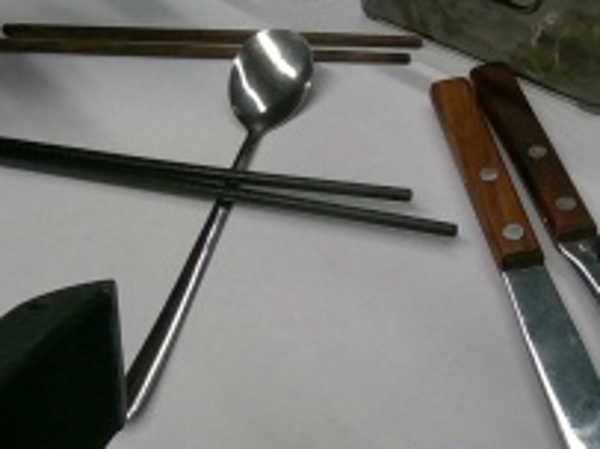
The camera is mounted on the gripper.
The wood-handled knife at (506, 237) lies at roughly 18.3 centimetres from the camera.
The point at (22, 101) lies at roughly 33.2 centimetres from the camera.
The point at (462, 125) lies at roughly 22.4 centimetres from the camera.
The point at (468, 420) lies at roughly 15.3 centimetres from the camera.
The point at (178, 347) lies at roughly 19.3 centimetres from the camera.
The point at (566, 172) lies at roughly 19.7 centimetres from the camera.
